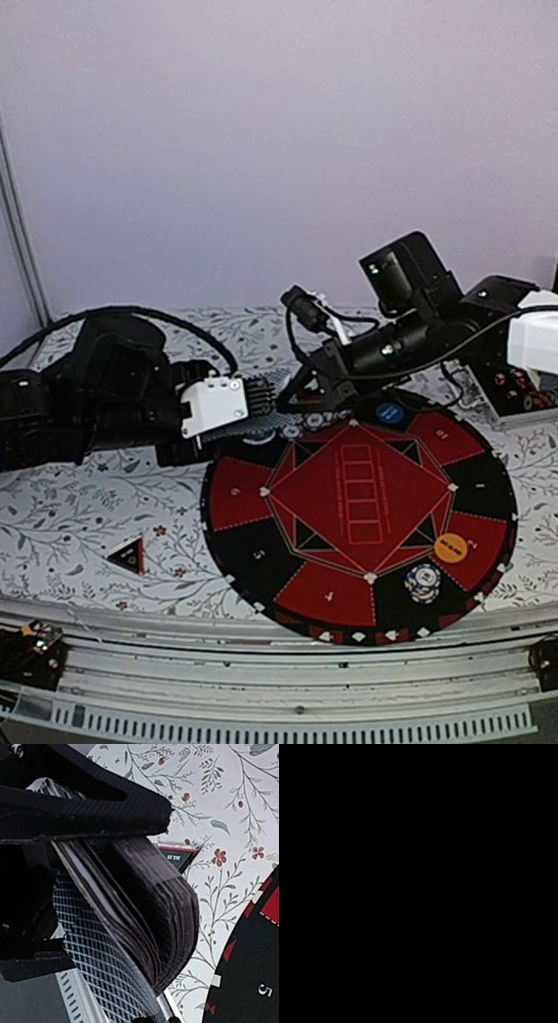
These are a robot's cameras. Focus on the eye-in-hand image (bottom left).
> How far into the scene is the deck at (144, 905), counting from the camera? I need it in metres. Roughly is fine.
0.10
> How far is pixel (222, 746) to the deck at (144, 905)? I need it in metres. Roughly is fine.
0.36
> How much distance separates the camera from pixel (222, 746)? I need it in metres. Roughly is fine.
0.40
> For pixel (171, 847) and pixel (53, 786), which is farther from the camera?
pixel (171, 847)
> How much more distant than pixel (3, 783) is pixel (228, 800)? I need it in metres. Roughly is fine.
0.27
